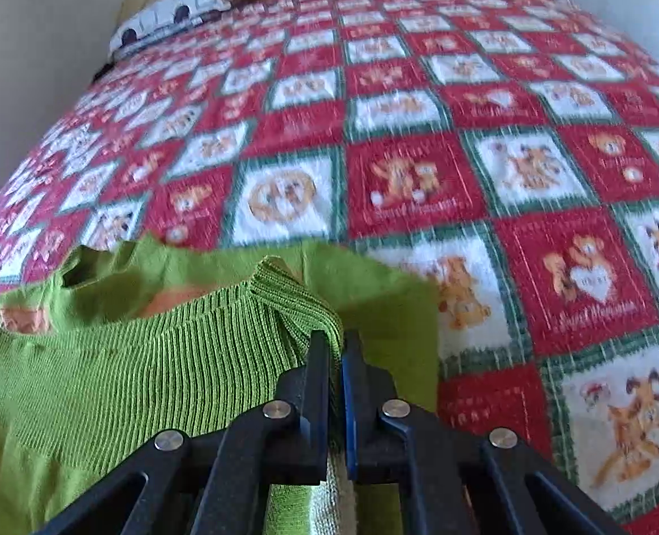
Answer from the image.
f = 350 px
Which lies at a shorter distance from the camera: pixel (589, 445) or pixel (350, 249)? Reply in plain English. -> Pixel (589, 445), I think.
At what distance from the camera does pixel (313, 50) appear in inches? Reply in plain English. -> About 17.5 inches.
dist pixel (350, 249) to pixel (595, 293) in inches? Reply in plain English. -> Estimated: 5.9 inches.
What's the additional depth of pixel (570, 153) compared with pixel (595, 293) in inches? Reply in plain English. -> 2.5 inches behind.
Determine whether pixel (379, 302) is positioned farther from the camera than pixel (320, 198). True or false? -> False.
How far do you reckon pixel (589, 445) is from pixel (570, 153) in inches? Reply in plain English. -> 8.5 inches or so.
